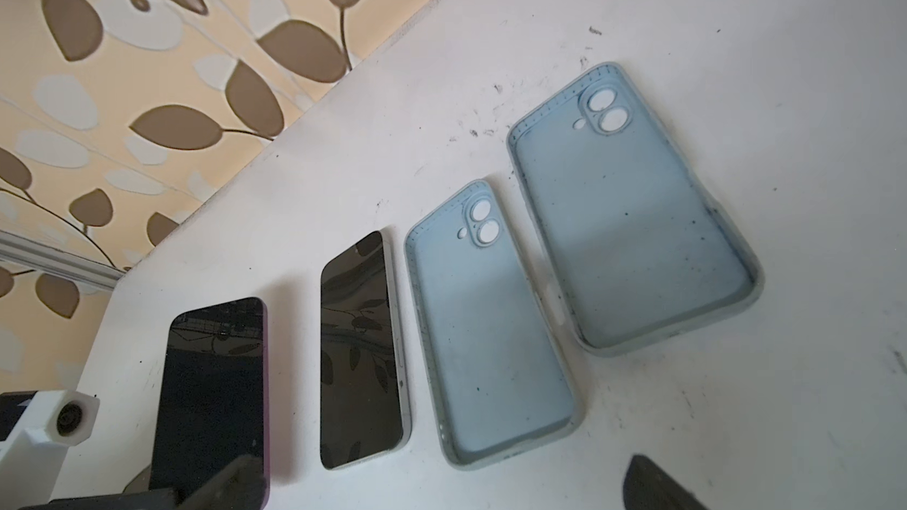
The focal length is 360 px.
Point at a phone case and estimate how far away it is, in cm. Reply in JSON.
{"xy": [505, 402], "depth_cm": 18.3}
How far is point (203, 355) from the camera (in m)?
0.271
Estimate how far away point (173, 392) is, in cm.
26.4
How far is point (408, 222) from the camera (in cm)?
27.9
